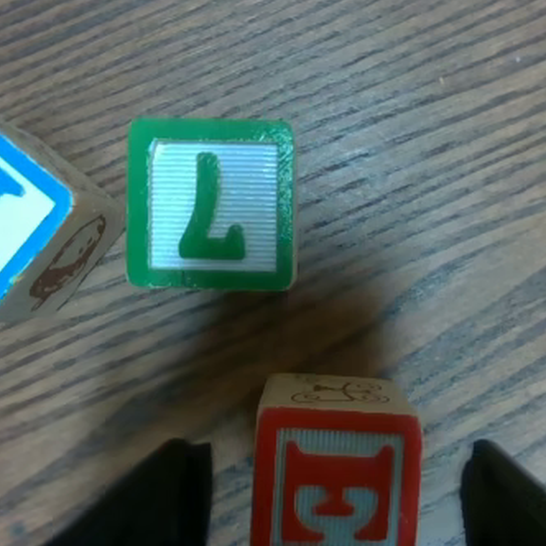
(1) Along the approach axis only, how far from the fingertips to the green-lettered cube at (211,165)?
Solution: Roughly 2.2 centimetres.
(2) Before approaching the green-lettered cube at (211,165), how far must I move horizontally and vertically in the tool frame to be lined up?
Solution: Left by 1.8 centimetres, then up by 4.9 centimetres.
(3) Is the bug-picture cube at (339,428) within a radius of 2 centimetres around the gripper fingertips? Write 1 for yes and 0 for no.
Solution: 1
